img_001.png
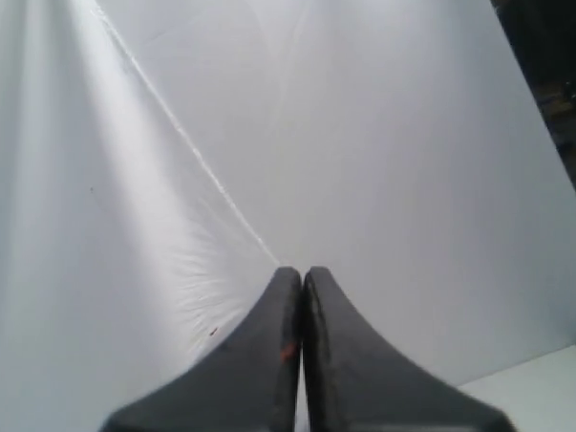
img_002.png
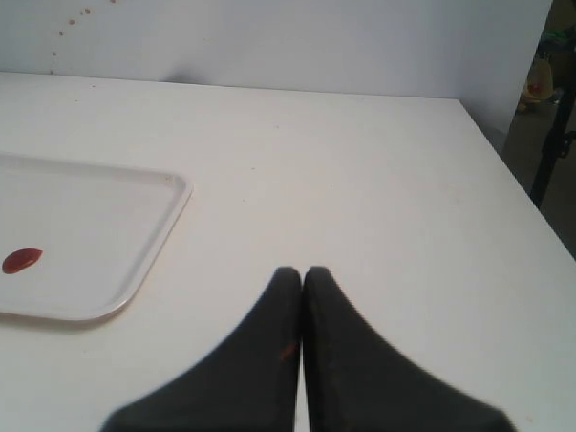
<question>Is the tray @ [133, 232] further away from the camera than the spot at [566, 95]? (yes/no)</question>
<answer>No.</answer>
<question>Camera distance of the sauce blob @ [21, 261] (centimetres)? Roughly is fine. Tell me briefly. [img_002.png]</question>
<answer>37 centimetres from the camera.</answer>
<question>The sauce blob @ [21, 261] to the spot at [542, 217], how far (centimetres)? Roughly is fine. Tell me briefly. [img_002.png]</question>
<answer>Around 46 centimetres.</answer>
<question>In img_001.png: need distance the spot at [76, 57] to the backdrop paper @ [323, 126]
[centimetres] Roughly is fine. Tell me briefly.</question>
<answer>roughly 34 centimetres</answer>
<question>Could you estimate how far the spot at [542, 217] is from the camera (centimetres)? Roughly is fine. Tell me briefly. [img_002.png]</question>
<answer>That's 46 centimetres.</answer>
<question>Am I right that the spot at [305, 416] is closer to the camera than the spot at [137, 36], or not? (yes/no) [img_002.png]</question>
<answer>Yes.</answer>
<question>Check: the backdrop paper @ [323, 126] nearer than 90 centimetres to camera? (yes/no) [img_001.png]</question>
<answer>Yes.</answer>
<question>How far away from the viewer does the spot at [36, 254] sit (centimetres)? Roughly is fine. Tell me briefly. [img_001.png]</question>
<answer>Depth: 66 centimetres.</answer>
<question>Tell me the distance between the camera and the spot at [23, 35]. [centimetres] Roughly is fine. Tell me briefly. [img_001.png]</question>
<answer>It's roughly 61 centimetres from the lens.</answer>
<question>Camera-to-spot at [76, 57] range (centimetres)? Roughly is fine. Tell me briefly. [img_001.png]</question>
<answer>I'd say 61 centimetres.</answer>
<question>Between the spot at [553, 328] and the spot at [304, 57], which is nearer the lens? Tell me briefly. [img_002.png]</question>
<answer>It looks like the spot at [553, 328] is nearer.</answer>
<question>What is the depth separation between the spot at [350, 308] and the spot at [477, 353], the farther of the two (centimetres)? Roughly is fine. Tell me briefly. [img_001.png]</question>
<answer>My estimate is 60 centimetres.</answer>
